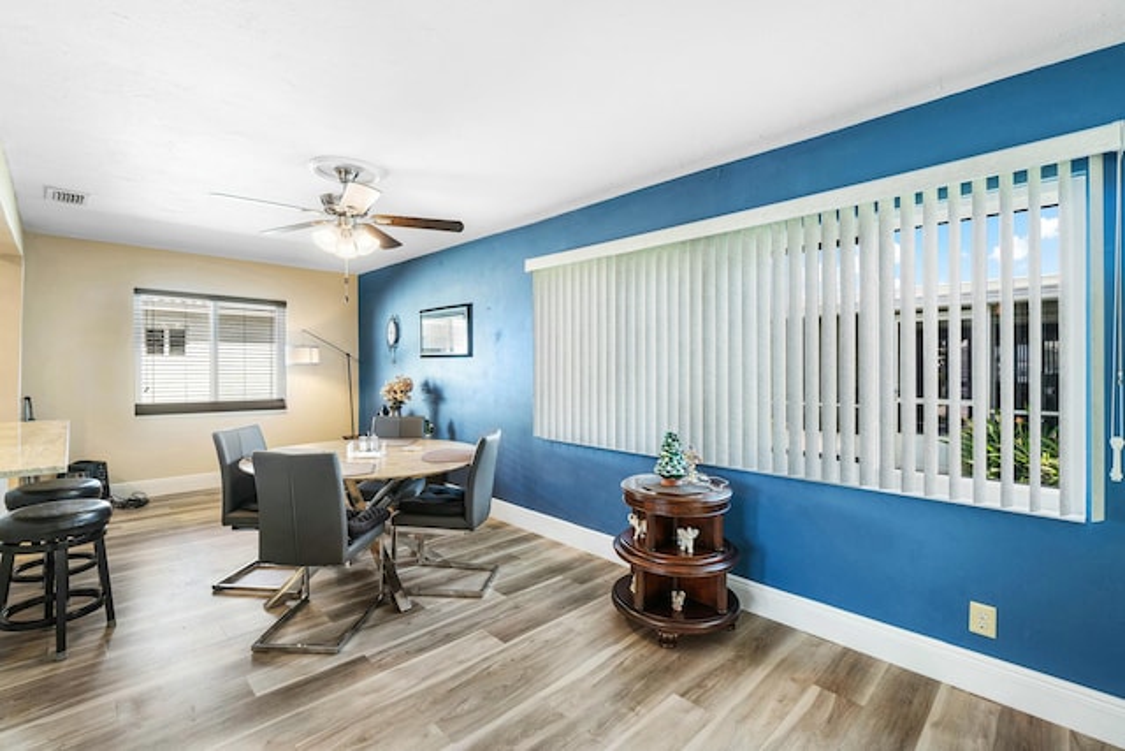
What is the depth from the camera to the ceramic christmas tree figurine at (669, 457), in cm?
259.4
